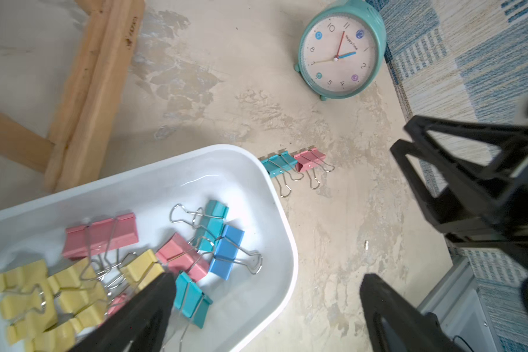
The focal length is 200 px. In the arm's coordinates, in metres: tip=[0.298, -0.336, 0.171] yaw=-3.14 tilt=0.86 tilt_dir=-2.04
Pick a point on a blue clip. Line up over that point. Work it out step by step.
Blue clip: at (192, 302)
Going straight down, the gripper lands at: (210, 253)
Offset right in the picture ≈ -0.015 m
Offset up in the picture ≈ -0.042 m
Picture right, in the arm's axes = (cos(yaw), sin(yaw)) = (cos(-3.14), sin(-3.14)) = (-1.000, -0.002)
Picture up, in the arm's axes = (-sin(yaw), cos(yaw)) = (0.002, -1.000)
Move = offset right · picture right + offset up · picture up = -0.015 · (-1.000, -0.002) + (-0.042) · (0.002, -1.000) = (0.015, 0.042) m
Goal = tip + move = (0.298, -0.336) + (0.015, 0.042) = (0.313, -0.294) m
Distance to move = √(0.015² + 0.042²) = 0.045 m
Already lined up (within 0.02 m)? 0.045 ≥ 0.02, so no
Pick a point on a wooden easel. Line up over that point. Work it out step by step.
Wooden easel: at (67, 155)
Going straight down, the gripper lands at: (210, 253)
Offset right in the picture ≈ -0.120 m
Offset up in the picture ≈ 0.073 m
Picture right, in the arm's axes = (cos(yaw), sin(yaw)) = (cos(-3.14), sin(-3.14)) = (-1.000, -0.002)
Picture up, in the arm's axes = (-sin(yaw), cos(yaw)) = (0.002, -1.000)
Move = offset right · picture right + offset up · picture up = -0.120 · (-1.000, -0.002) + 0.073 · (0.002, -1.000) = (0.120, -0.073) m
Goal = tip + move = (0.298, -0.336) + (0.120, -0.073) = (0.418, -0.409) m
Distance to move = √(0.120² + (-0.073)²) = 0.140 m
Already lined up (within 0.02 m)? 0.140 ≥ 0.02, so no
